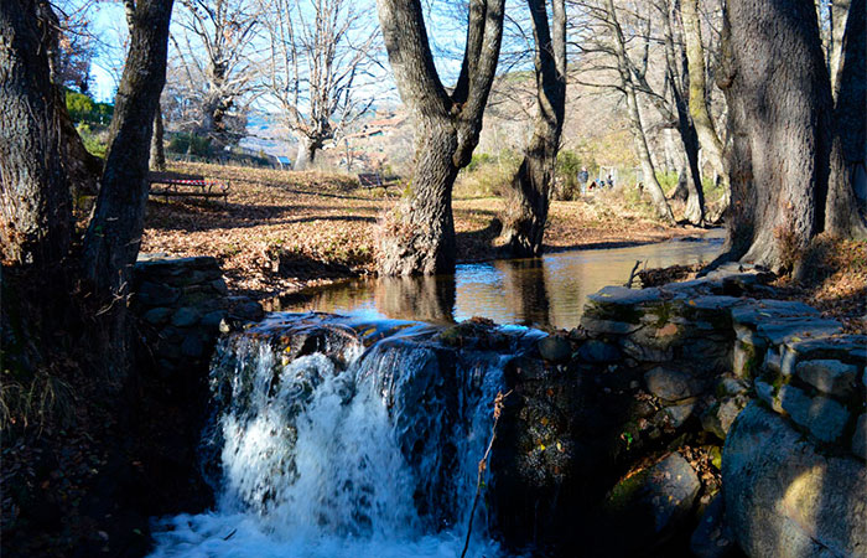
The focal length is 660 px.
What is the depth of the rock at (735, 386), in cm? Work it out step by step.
Endpoints: (719, 381), (748, 391)
Actual size ≈ 23.5 cm
Apparent size = √((748 - 719)² + (391 - 381)²) = 31 px
Depth = focal length × actual size / apparent size = 660 × 23.5 / 31 = 500.3 cm
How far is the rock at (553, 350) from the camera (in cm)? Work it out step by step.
Endpoints: (538, 348), (571, 348)
Actual size ≈ 28.5 cm
Apparent size = 571 - 538 = 33 px
Depth = focal length × actual size / apparent size = 660 × 28.5 / 33 = 570.0 cm
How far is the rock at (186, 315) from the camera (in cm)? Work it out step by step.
Endpoints: (171, 317), (201, 317)
Actual size ≈ 31.6 cm
Apparent size = 201 - 171 = 30 px
Depth = focal length × actual size / apparent size = 660 × 31.6 / 30 = 695.2 cm
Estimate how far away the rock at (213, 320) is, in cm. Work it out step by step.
Endpoints: (200, 320), (222, 319)
Actual size ≈ 24.4 cm
Apparent size = √((222 - 200)² + (320 - 319)²) = 22 px
Depth = focal length × actual size / apparent size = 660 × 24.4 / 22 = 732.0 cm
